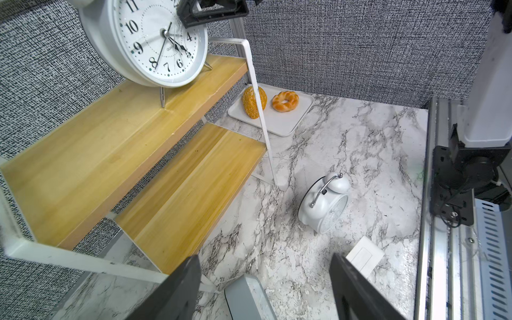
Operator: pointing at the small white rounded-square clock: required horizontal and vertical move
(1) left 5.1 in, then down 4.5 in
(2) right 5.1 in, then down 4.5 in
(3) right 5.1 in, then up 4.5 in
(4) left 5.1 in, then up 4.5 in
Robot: 4
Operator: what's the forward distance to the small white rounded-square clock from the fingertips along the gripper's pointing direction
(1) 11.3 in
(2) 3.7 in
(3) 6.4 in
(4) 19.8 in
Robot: 3
